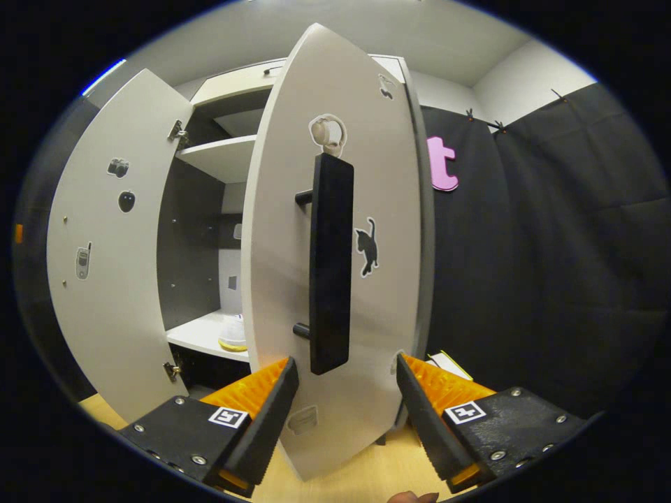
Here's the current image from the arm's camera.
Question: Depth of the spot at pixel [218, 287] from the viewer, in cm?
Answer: 65.4 cm.

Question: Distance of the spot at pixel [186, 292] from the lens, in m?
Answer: 0.485 m.

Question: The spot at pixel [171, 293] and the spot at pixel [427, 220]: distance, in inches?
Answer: 22.1 in.

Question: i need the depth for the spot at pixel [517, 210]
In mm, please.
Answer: 735 mm.

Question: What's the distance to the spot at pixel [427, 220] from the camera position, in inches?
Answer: 11.4 in.

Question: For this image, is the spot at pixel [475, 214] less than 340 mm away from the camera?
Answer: No.

